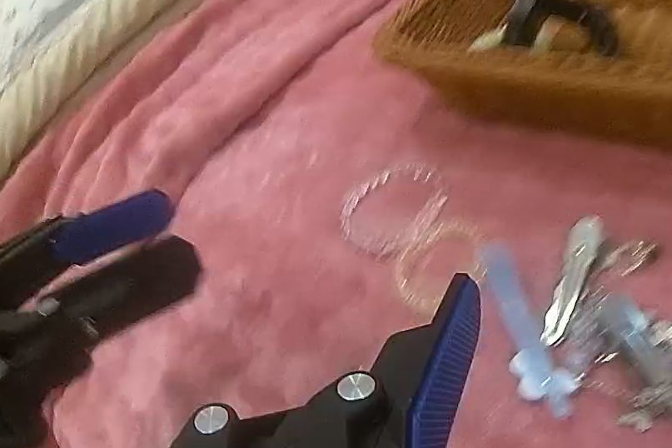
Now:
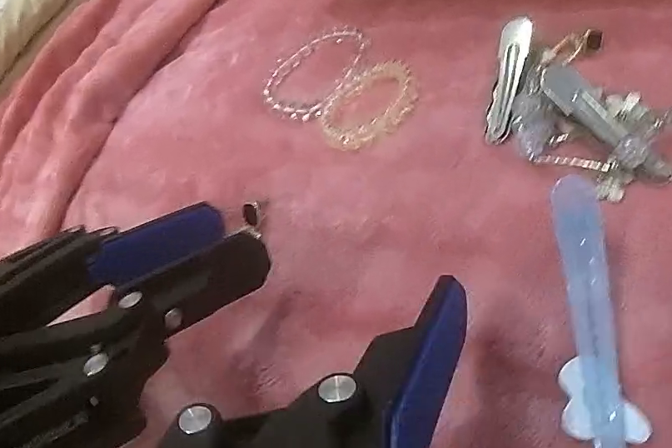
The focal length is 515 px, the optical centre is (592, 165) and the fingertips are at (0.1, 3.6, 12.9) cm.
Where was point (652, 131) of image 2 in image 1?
out of view
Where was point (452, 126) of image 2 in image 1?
[513, 317]
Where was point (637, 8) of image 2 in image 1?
out of view
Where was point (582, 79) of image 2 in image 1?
[634, 304]
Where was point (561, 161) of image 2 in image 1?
[602, 387]
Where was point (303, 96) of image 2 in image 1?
[378, 229]
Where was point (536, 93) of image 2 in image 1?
[592, 310]
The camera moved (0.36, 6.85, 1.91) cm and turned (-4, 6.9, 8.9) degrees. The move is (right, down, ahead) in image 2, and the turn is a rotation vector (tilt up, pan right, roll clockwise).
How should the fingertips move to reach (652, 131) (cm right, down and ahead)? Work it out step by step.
Same point in image 1: out of view, so can't triangulate
Depth by eye ≈ 16.4 cm
Right of the camera = (x - centre x) × depth / focal length = (652 - 592) × 16.4 / 515 = 1.9 cm
Down from the camera = (y - centre y) × depth / focal length = (131 - 165) × 16.4 / 515 = -1.1 cm
From the fingertips = (right, down, depth) - fingertips = (1.9, -1.1, 16.4) - (0.1, 3.6, 12.9) = (1.8, -4.7, 3.5) cm
Between the fingers? no
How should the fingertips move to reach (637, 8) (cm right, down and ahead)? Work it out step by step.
Same point in image 1: out of view, so can't triangulate
Depth by eye ≈ 21.7 cm
Right of the camera ≈ 1.9 cm
Down from the camera ≈ -6.8 cm
From the fingertips = (right, down, depth) - fingertips = (1.9, -6.8, 21.7) - (0.1, 3.6, 12.9) = (1.8, -10.4, 8.8) cm
Between the fingers? no
